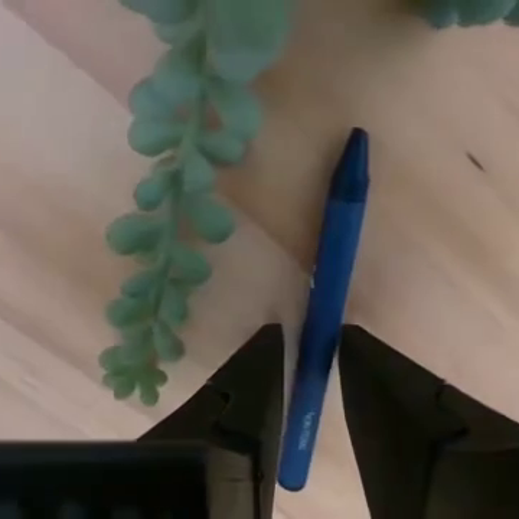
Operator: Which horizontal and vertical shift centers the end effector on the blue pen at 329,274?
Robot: right 0.2 centimetres, up 1.9 centimetres
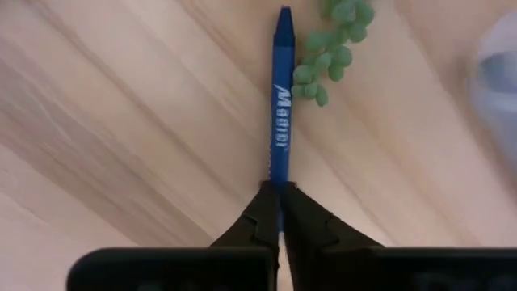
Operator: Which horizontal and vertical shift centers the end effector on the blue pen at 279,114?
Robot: left 0.3 centimetres, up 3.4 centimetres
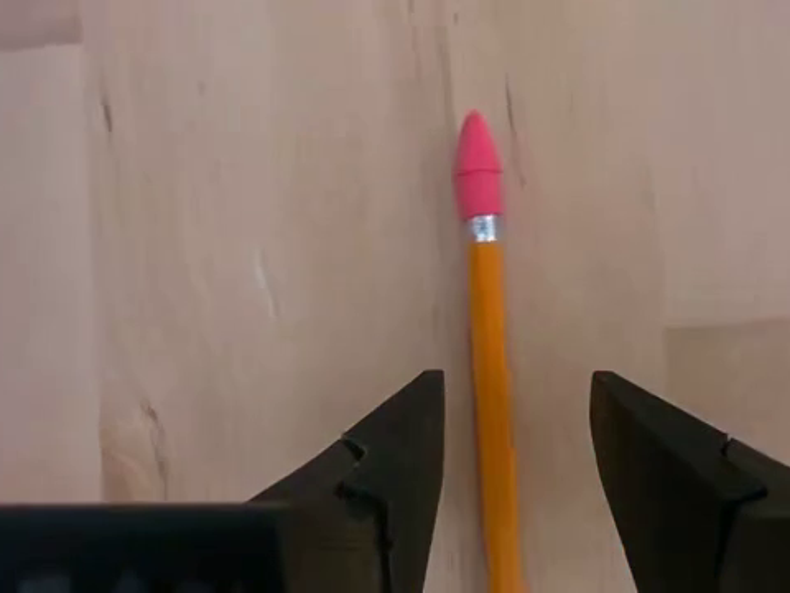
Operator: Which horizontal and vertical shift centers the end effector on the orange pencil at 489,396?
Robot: left 0.7 centimetres, down 0.6 centimetres
